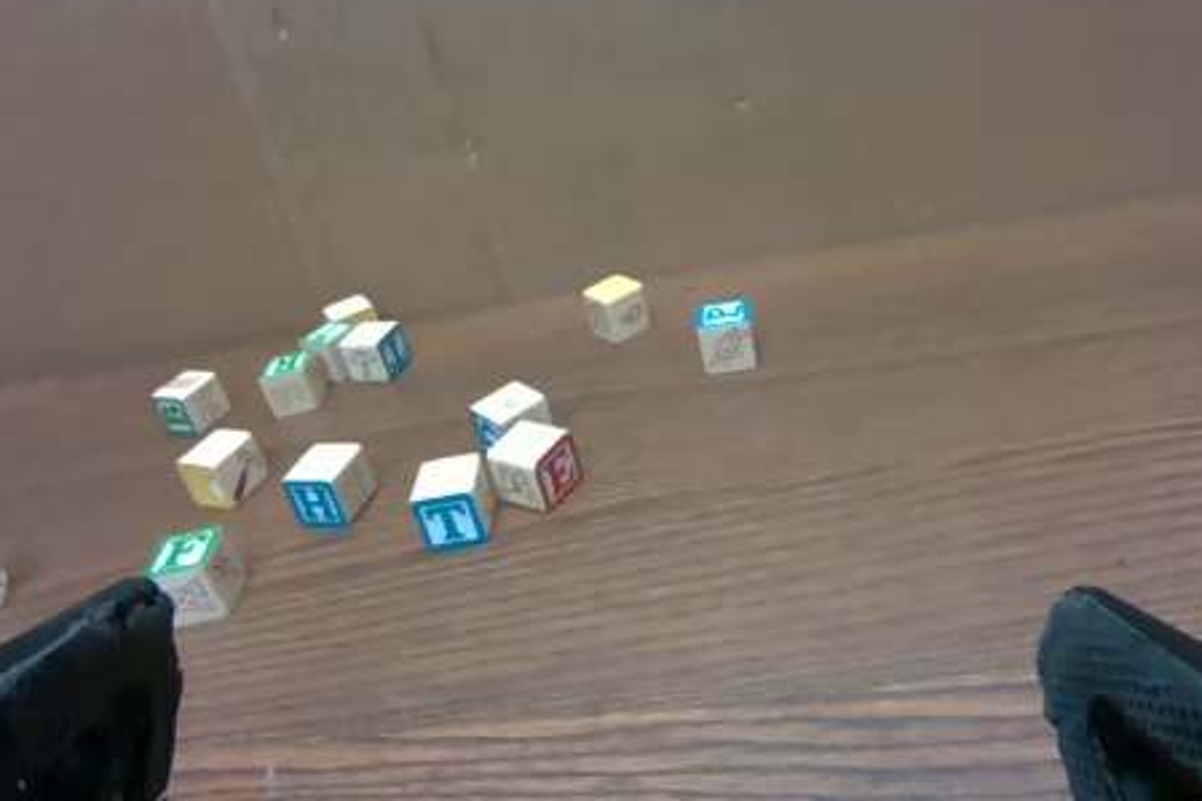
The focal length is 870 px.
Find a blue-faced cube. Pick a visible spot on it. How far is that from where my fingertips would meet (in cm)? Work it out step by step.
Where the fingertips would meet: at (627, 635), depth ≈ 9.5 cm
Blue-faced cube: at (453, 510), depth ≈ 39.7 cm
Forward = object depth − fingertip depth = 39.7 − 9.5 = 30.2 cm
Right of the fingertips ≈ -8.0 cm
Down from the fingertips ≈ 5.4 cm
Straight-line distance = √(forward² + right² + down²) = √(30.2² + (-8.0)² + 5.4²) = 31.7 cm
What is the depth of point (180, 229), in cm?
65.8
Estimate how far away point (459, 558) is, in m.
0.398
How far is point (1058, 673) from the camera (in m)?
0.093
